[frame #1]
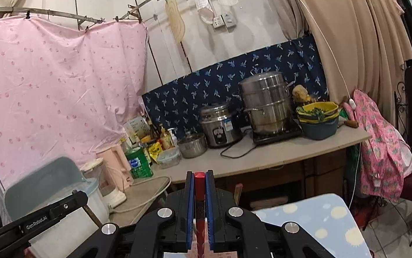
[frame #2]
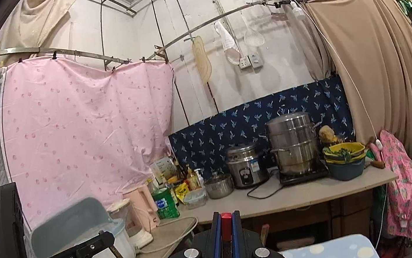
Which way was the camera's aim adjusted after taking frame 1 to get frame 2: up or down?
up
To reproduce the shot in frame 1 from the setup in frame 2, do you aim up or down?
down
